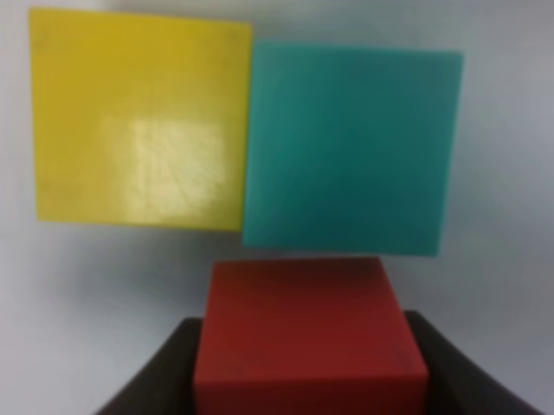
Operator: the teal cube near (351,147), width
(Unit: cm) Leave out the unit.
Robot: 3.7
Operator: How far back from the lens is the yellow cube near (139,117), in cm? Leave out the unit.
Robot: 9.6
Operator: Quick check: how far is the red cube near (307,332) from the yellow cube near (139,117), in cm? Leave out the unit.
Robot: 5.1
